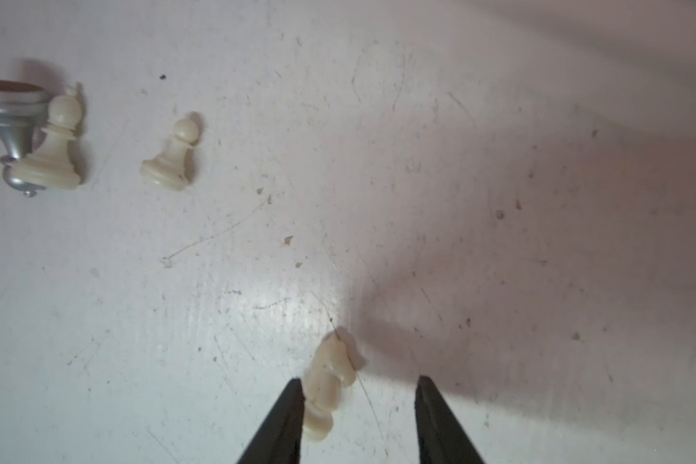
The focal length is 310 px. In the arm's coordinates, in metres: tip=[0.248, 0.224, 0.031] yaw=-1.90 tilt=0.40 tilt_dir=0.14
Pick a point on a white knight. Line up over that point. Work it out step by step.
White knight: at (331, 384)
Going straight down, the gripper lands at: (376, 348)
Error right in the picture ≈ -0.015 m
Error up in the picture ≈ -0.011 m
Picture right, in the arm's axes = (cos(yaw), sin(yaw)) = (cos(-1.90), sin(-1.90)) = (-0.323, -0.946)
Picture up, in the arm's axes = (-sin(yaw), cos(yaw)) = (0.946, -0.323)
Move = error right × picture right + error up × picture up = -0.015 × (-0.323, -0.946) + (-0.011) × (0.946, -0.323) = (-0.006, 0.018) m
New position = tip + move = (0.248, 0.224) + (-0.006, 0.018) = (0.242, 0.242) m
Length of the move = √((-0.006)² + 0.018²) = 0.019 m
Lined up already (within 0.02 m)? 0.019 < 0.02, so yes
